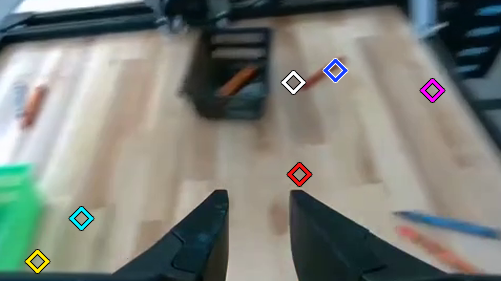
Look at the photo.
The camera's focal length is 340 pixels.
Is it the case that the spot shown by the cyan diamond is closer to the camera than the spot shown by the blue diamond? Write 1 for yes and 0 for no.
1
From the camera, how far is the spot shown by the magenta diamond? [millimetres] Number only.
472
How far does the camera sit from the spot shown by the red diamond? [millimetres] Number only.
392
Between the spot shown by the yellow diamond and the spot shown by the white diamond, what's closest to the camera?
spot shown by the yellow diamond
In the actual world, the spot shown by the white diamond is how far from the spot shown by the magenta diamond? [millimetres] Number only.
185
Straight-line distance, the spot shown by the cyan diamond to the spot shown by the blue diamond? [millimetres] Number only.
394
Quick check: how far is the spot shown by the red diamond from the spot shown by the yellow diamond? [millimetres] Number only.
296
